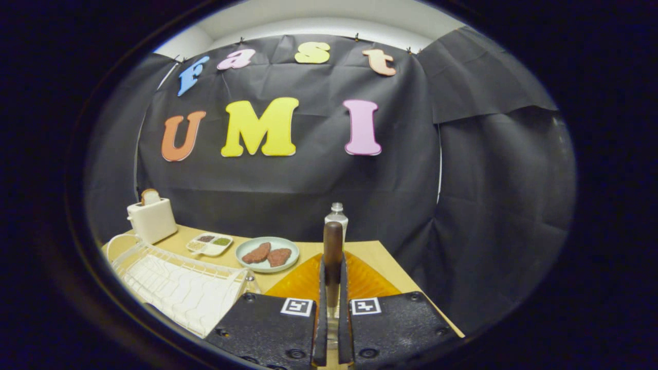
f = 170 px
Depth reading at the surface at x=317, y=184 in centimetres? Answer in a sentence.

From where the picture was taken, the surface at x=317, y=184 is about 64.8 cm away.

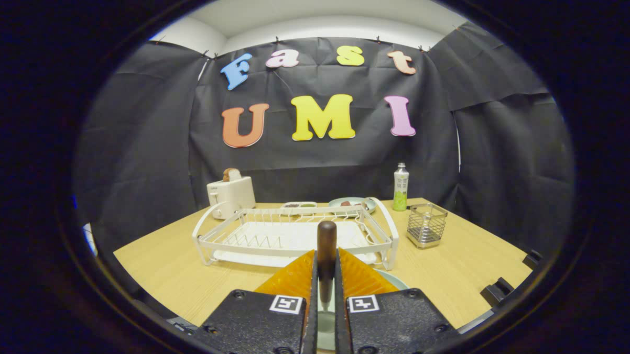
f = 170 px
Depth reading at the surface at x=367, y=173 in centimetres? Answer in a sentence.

From where the picture was taken, the surface at x=367, y=173 is about 85.8 cm away.

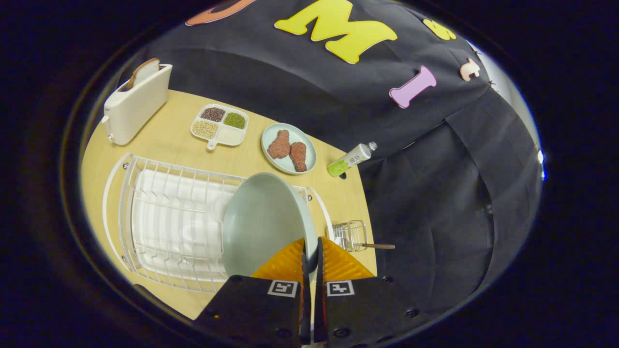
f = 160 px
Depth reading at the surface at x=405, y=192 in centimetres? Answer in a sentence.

From where the picture was taken, the surface at x=405, y=192 is about 82.6 cm away.

